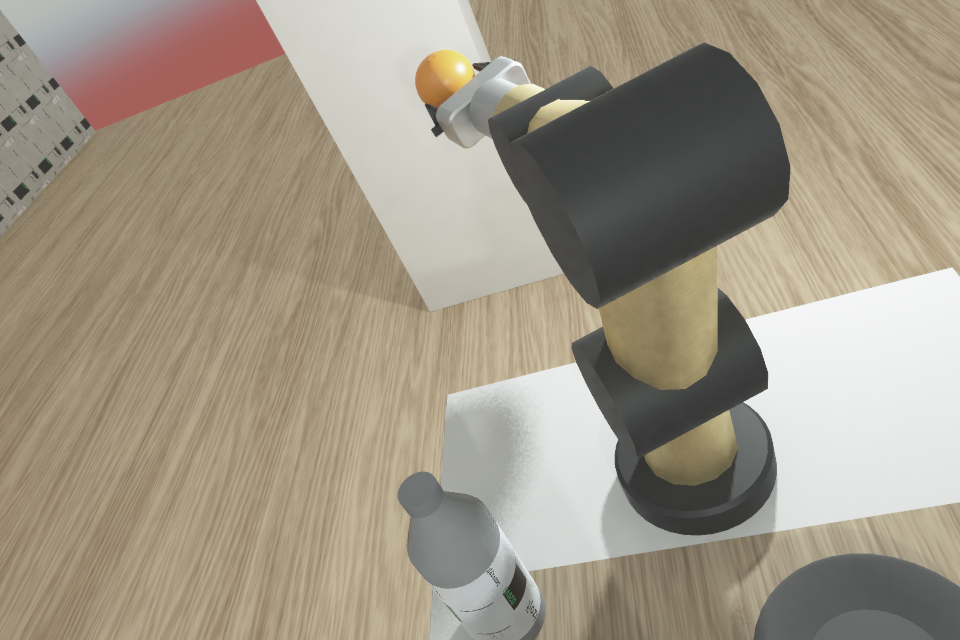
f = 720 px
What is the depth value of the spot at pixel x=682, y=409? [centimeters] Just the number. Answer: 52.9
What depth would a depth sensor at the camera report for the bottle near x=470, y=562? [centimeters] Just the number. Answer: 51.7
Between the spot at pixel x=785, y=635 and the bottle near x=470, y=562, how far is it? [centimeters] Just the number. Answer: 23.3
Tell me which of the spot at pixel x=82, y=151 and the spot at pixel x=785, y=635 is more distant from the lens. Answer: spot at pixel x=82, y=151
Depth to the spot at pixel x=628, y=468, please. [centimeters] Just the number. Answer: 64.5
Any idea how far the spot at pixel x=682, y=409 is from the spot at pixel x=82, y=151? [centimeters] Just the number. Answer: 530.3
Tell me the distance from the viewpoint to the spot at pixel x=617, y=145. [centimeters] Just the number. Answer: 35.5
Which one is less deep in the scene, the spot at pixel x=60, y=395 or the spot at pixel x=32, y=237? Answer: spot at pixel x=60, y=395
